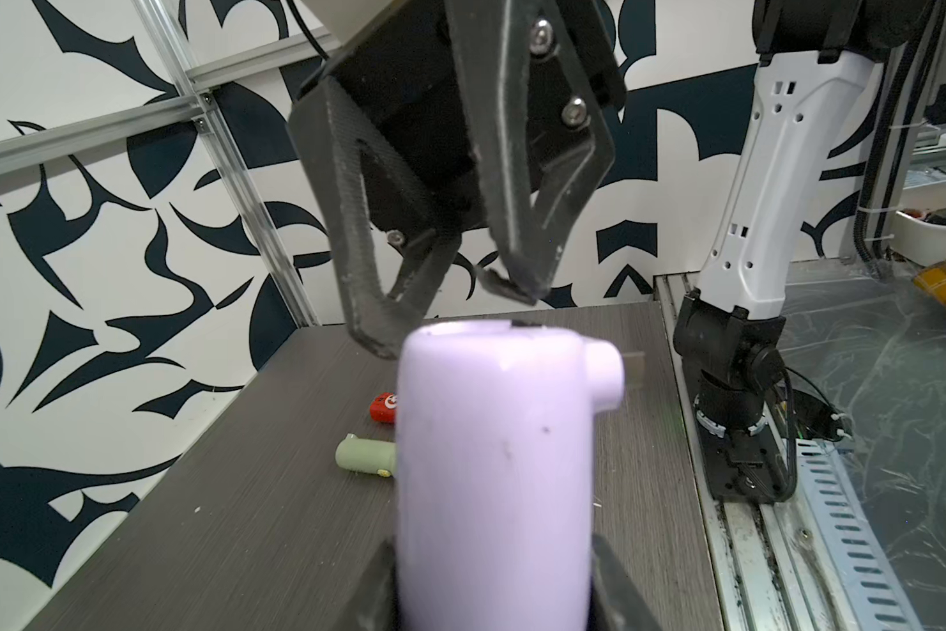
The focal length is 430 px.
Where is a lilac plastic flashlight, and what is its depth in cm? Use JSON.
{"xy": [504, 389], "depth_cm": 6.4}
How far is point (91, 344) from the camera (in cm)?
58.7
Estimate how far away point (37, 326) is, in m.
0.53
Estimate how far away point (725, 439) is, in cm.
45.6
